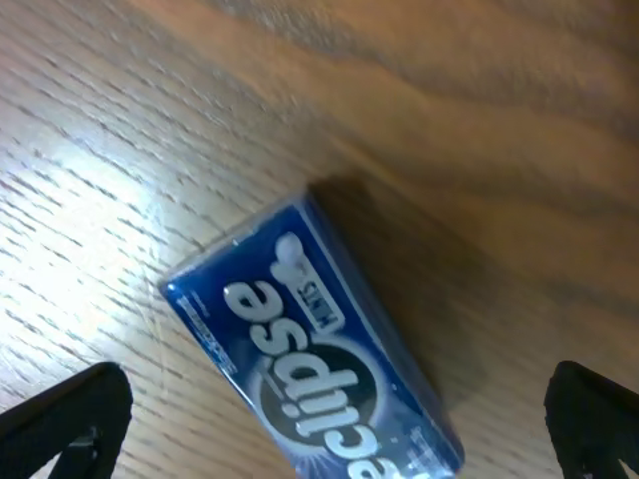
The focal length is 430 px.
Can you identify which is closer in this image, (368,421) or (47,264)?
(368,421)

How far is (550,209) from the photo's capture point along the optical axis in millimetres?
108

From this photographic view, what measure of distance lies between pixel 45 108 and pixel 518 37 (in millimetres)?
116

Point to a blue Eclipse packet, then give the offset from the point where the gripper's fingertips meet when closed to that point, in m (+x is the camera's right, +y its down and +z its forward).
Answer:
[317, 359], offset (-0.003, -0.008, 0.001)

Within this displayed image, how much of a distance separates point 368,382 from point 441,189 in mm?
50

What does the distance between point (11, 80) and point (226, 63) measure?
0.05m

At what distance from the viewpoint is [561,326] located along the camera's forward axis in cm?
11.4

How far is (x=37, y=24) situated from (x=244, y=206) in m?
0.07

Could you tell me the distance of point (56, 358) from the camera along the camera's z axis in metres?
0.12

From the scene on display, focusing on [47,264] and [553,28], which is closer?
[553,28]

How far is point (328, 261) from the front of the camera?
0.09 m

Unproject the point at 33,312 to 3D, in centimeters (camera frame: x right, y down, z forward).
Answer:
(-7.9, 2.0, 12.2)

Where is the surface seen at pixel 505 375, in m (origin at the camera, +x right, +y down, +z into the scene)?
(0.052, 0.038, 0.119)

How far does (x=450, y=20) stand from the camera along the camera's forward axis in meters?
0.10

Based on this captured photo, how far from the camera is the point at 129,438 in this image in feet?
0.43

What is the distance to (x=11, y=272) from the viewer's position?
0.12 metres

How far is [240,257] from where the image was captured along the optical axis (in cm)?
9.1
